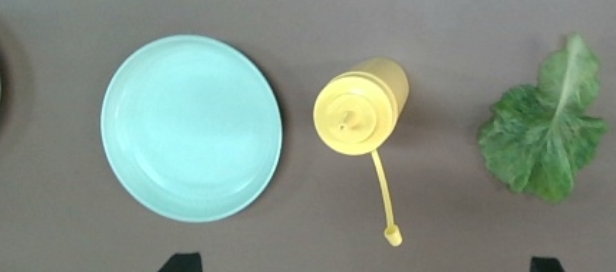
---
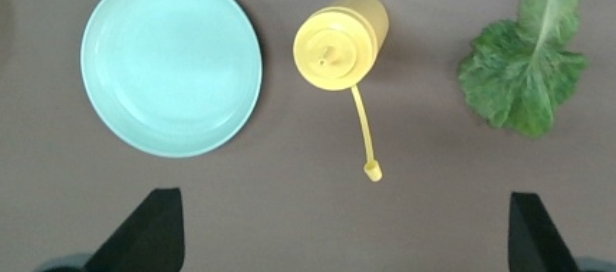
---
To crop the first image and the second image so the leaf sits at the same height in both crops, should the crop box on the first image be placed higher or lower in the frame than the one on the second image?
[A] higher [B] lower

B

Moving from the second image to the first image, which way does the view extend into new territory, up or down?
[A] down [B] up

B

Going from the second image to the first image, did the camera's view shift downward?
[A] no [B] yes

A

